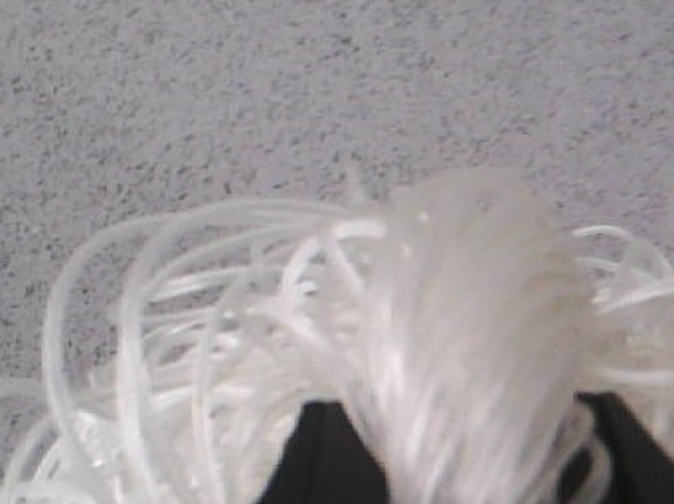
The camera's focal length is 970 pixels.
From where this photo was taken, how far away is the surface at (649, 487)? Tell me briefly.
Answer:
That's 10 centimetres.
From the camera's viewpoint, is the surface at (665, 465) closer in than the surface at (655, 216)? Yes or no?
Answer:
Yes.
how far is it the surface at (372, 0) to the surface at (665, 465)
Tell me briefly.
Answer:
It's about 41 centimetres.
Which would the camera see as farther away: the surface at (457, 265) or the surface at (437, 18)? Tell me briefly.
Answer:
The surface at (437, 18), I'd say.
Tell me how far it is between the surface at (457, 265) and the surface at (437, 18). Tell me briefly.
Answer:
Straight line: 37 centimetres.
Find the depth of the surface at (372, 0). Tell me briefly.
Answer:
48 centimetres or so.
